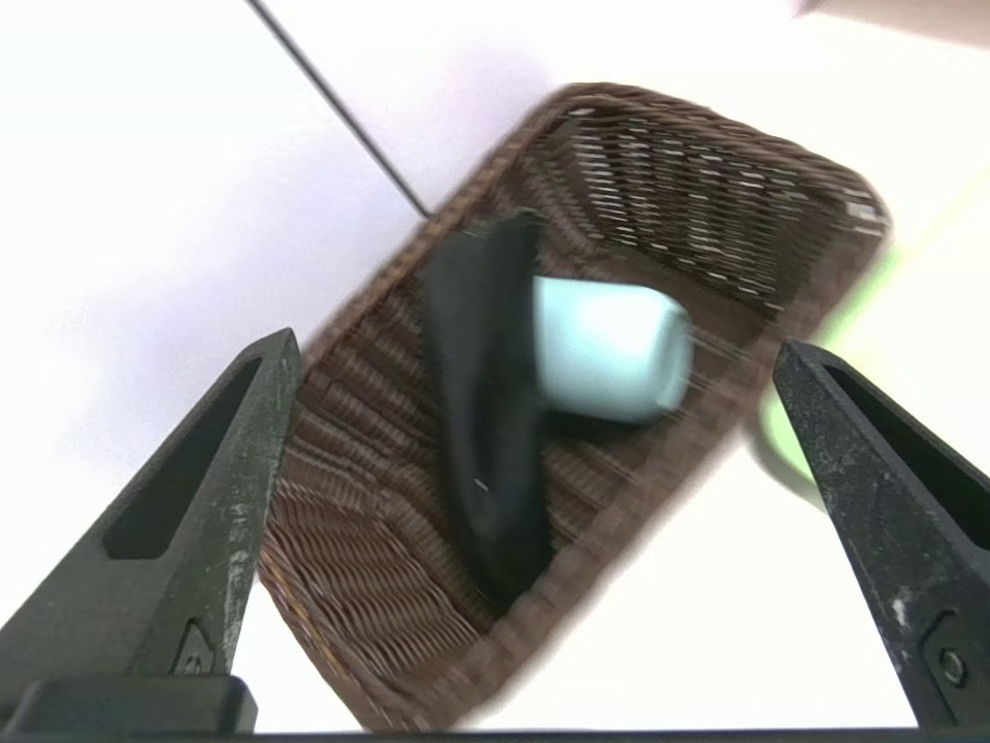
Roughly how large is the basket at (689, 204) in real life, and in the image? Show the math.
Physical size: about 29.5 cm
Edges: (297, 638), (753, 129)
Apparent size = sqrt((753 - 297)^2 + (638 - 129)^2) = 683 px
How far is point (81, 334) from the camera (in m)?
0.29
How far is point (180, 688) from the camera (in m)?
0.06
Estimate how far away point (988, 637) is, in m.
0.07
